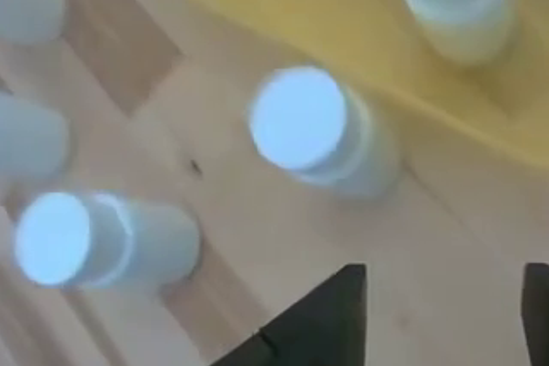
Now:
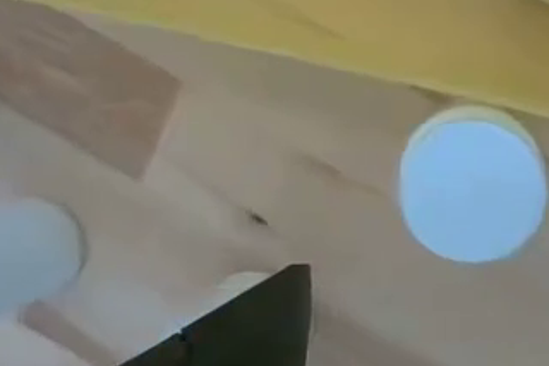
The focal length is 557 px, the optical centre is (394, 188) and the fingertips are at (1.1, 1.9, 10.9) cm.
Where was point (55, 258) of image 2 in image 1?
[45, 153]
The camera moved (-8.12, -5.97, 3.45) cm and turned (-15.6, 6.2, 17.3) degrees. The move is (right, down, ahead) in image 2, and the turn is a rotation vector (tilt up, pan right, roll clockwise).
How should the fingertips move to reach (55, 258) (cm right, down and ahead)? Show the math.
Match in image 1: (45, 153)
Lens distortion: small
Without the rotation = (45, 153) rotated by (15.6, -6.2, -17.3) degrees = (-75, 118)
Shift in y = 118 - 258 = -140 px
Pixels from centre = 118 - 188 = -70 px
Depth = (focal length × move down - pixels from centre × move ahead) / shift = (557 × (-5.97) - (-70) × 3.45) / (-140) = (-3325.29 - (-241.5)) / (-140) = -3083.79 / (-140) = 22.0 cm
Right of the camera ≈ -13.5 cm
Down from the camera ≈ 2.8 cm
From the fingertips = (right, down, depth) - fingertips = (-13.5, 2.8, 22.0) - (1.1, 1.9, 10.9) = (-14.6, 0.9, 11.1) cm
Between the fingers? no
